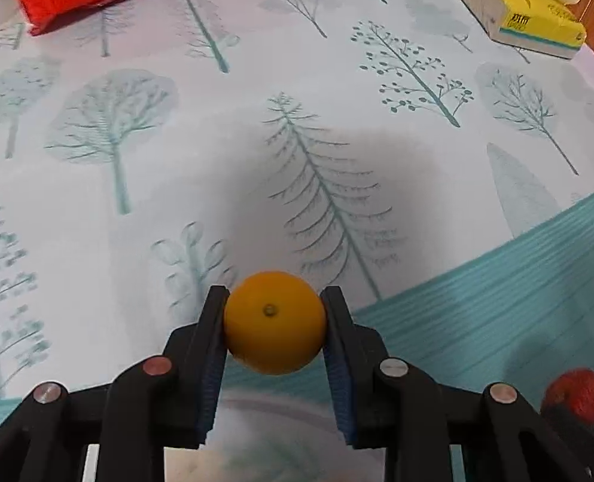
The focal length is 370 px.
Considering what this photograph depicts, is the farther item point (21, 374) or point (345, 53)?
point (345, 53)

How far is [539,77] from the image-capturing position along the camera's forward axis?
281 millimetres

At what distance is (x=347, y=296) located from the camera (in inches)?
7.08

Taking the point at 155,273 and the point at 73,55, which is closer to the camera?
the point at 155,273

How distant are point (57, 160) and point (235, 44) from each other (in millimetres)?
160

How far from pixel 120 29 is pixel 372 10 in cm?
23.5

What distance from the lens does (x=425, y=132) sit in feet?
0.75

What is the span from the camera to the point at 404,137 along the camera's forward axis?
22.6cm

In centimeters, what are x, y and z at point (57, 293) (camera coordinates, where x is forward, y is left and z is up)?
(16.3, 12.5, -3.1)

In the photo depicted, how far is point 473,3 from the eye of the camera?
30.7 cm

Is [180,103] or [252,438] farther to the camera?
[180,103]

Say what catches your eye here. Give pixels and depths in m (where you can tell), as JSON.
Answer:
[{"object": "orange", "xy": [274, 322], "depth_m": 0.093}, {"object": "yellow tissue pack", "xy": [520, 13], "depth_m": 0.259}, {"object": "tablecloth", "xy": [212, 135], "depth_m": 0.213}, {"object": "red fruit", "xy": [576, 395]}]

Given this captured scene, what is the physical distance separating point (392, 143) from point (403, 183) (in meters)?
0.03

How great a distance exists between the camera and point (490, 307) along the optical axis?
0.18 metres

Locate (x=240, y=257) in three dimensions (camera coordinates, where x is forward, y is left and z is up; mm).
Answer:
(183, 28, -9)

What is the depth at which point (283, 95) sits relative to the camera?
23.2 cm

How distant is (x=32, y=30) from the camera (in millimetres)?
250

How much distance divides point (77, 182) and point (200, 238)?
0.291 ft
